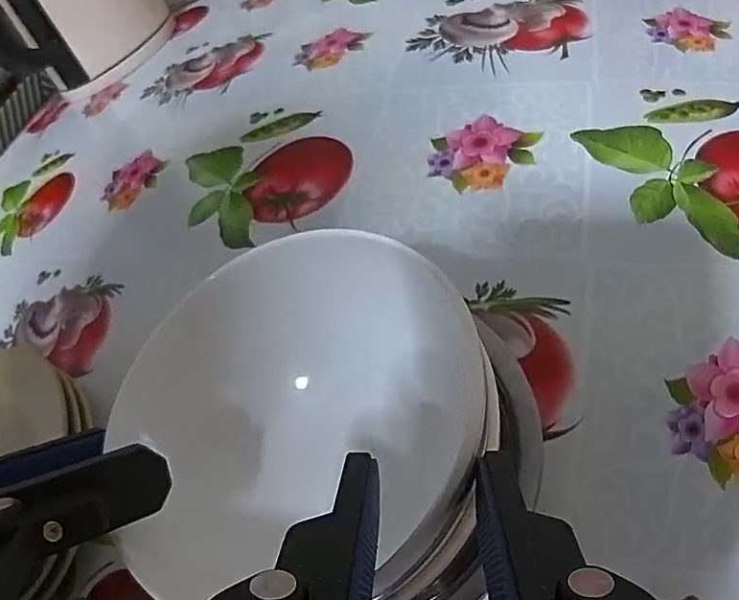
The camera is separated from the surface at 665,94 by 28 cm.
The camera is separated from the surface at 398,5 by 41 cm.
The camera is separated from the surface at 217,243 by 32 cm.
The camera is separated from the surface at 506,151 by 29 cm.
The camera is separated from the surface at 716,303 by 20 cm.
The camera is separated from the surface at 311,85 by 38 cm.
